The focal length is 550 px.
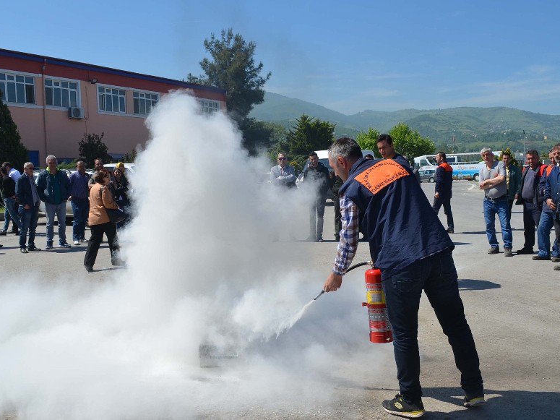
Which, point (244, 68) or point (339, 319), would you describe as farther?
point (244, 68)

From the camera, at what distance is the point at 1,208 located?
870 inches

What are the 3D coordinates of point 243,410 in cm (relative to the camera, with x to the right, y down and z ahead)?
(-26, 143, 388)

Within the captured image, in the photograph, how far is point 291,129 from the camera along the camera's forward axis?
55678 millimetres

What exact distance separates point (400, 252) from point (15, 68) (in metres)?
30.5

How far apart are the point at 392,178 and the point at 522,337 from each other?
2789mm

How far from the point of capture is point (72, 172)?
13422 millimetres

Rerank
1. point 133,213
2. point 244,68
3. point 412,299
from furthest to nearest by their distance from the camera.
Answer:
point 244,68
point 133,213
point 412,299

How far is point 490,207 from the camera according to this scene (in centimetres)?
1029

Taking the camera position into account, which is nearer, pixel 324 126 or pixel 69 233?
pixel 69 233

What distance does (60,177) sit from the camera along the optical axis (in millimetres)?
12314

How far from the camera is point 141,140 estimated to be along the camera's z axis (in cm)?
3662

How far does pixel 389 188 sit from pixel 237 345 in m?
1.92

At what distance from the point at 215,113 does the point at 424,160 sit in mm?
71523

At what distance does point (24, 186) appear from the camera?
1198 cm

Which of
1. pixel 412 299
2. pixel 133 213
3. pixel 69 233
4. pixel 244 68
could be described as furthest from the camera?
pixel 244 68

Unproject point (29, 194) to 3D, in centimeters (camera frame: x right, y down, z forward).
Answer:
(-556, -35, 1203)

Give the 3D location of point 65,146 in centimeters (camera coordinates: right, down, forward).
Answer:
(-1261, -374, 3189)

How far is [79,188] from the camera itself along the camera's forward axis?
12.6 m

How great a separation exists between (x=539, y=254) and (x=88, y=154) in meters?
26.3

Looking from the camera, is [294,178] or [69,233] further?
[69,233]

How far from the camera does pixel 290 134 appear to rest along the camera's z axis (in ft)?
182

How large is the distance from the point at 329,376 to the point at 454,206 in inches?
770
